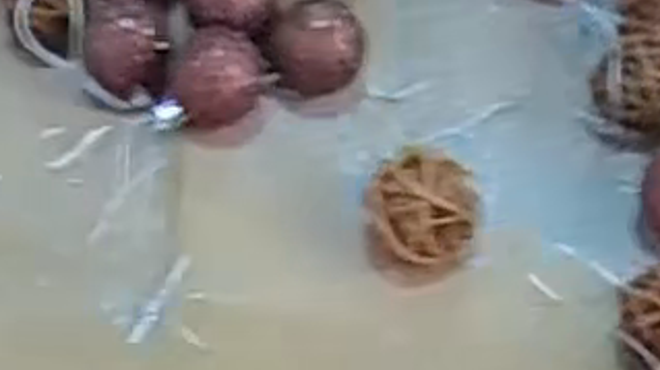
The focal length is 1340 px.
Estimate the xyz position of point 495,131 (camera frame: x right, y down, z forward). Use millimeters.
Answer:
(65, -21, 533)

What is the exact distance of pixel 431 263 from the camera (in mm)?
482

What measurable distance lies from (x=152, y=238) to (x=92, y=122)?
0.06 m

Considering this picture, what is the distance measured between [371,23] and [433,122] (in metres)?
0.06

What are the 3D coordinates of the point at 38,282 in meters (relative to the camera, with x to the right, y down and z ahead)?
(-0.107, 0.036, 0.483)

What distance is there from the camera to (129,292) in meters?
0.48

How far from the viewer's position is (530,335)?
0.47 meters

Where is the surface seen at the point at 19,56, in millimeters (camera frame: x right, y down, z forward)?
(-127, -53, 544)

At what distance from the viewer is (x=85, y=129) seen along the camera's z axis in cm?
52.5

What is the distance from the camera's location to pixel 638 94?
0.51 meters

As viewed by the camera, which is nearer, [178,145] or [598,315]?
[598,315]

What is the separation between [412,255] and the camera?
47.3 cm

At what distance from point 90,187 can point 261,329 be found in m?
0.09

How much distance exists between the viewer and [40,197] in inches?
19.89

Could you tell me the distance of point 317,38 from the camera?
0.52 m

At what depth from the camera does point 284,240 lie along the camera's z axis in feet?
1.61

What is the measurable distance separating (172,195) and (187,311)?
0.173ft

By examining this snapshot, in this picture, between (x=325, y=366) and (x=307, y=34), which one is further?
(x=307, y=34)

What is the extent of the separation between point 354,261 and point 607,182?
105 millimetres

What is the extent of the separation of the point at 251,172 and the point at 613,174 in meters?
0.14
